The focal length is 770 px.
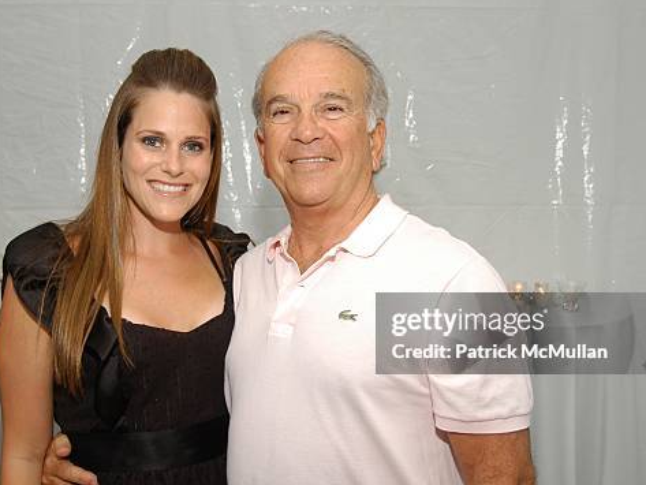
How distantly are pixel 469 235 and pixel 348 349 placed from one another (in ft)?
5.90

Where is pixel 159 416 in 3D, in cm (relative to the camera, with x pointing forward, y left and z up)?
(149, 32, -34)

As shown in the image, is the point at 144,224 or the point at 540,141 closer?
the point at 144,224

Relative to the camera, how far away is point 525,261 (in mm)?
3078

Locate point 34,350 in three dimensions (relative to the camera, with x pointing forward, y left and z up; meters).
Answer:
(1.46, 0.56, -0.21)

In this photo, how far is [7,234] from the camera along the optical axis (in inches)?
118

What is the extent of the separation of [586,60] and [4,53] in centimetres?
225

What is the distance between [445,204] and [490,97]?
17.8 inches

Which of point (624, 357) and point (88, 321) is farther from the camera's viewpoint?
point (624, 357)

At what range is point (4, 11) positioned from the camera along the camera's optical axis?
293 cm

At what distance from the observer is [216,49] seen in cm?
295

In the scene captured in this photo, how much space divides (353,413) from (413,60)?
1959mm

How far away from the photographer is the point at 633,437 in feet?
8.03

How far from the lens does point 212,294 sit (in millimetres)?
1649

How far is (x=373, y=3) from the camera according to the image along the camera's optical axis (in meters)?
2.96

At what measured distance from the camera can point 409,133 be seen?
302 cm

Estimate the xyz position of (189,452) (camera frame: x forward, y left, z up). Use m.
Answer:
(1.51, 0.26, -0.42)

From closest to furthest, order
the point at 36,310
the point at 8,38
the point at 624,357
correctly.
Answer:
the point at 36,310, the point at 624,357, the point at 8,38

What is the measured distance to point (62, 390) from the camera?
149cm

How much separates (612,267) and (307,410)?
2.09 metres

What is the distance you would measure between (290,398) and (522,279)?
1.93 meters

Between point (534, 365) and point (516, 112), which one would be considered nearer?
point (534, 365)

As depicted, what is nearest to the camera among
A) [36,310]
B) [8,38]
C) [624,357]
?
[36,310]
